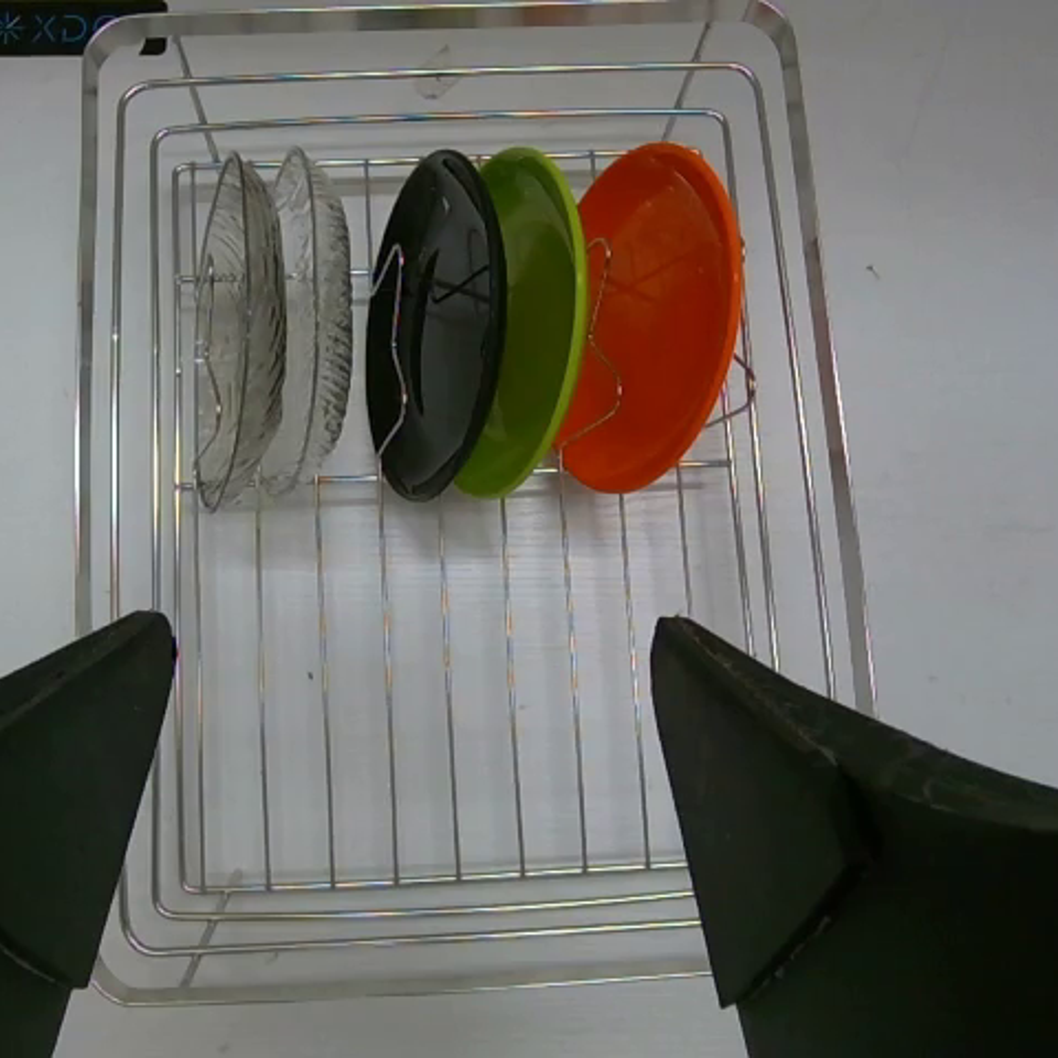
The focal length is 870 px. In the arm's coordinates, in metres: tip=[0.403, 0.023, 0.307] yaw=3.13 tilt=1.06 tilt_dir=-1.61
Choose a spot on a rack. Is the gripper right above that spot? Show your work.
Rack: at (411, 926)
Spot straight below the gripper: (407, 672)
Offset right in the picture ≈ 0.002 m
Offset up in the picture ≈ -0.124 m
Picture right, in the arm's axes = (cos(yaw), sin(yaw)) = (cos(3.13), sin(3.13)) = (-1.000, 0.012)
Picture up, in the arm's axes = (-sin(yaw), cos(yaw)) = (-0.012, -1.000)
Move = offset right * picture right + offset up * picture up = 0.002 * (-1.000, 0.012) + (-0.124) * (-0.012, -1.000) = (-0.001, 0.124) m
New position = tip + move = (0.403, 0.023) + (-0.001, 0.124) = (0.402, 0.147) m
Length of the move = sqrt((-0.001)^2 + 0.124^2) = 0.124 m
Lined up (within 0.02 m)? 0.124 >= 0.02, so no
